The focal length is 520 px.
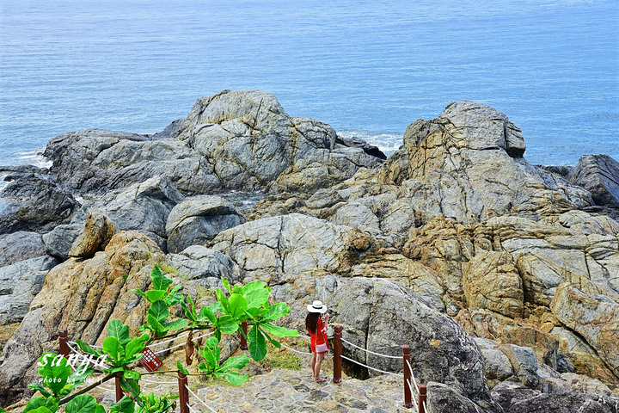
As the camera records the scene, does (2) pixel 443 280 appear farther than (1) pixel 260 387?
Yes

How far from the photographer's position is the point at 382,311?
13242mm

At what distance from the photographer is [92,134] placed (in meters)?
50.6

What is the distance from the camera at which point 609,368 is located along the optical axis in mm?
17562

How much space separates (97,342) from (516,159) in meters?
29.6

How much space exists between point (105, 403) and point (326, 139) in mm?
37640

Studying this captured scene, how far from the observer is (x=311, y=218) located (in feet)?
96.5

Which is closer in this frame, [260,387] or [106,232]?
[260,387]

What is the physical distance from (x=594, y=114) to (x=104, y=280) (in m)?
81.4

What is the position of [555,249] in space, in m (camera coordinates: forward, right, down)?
(24.69, 11.61, 2.01)

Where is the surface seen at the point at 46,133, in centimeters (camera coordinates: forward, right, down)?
(7131, -3575, -989)

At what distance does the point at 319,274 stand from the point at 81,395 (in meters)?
21.2

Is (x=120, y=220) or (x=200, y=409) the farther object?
(x=120, y=220)

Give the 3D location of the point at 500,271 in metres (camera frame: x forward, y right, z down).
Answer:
(22.14, 8.08, 2.74)

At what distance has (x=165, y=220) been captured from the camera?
32.7m

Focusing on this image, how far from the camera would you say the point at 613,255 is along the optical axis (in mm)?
24281

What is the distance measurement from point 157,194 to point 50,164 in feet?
86.3

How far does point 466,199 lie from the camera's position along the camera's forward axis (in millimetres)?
32188

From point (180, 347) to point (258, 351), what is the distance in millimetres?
11205

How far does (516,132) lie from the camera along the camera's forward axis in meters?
36.7

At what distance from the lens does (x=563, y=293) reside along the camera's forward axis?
19.6 m

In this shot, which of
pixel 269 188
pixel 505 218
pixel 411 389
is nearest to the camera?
pixel 411 389

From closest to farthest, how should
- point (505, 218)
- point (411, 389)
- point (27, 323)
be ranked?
point (411, 389), point (27, 323), point (505, 218)
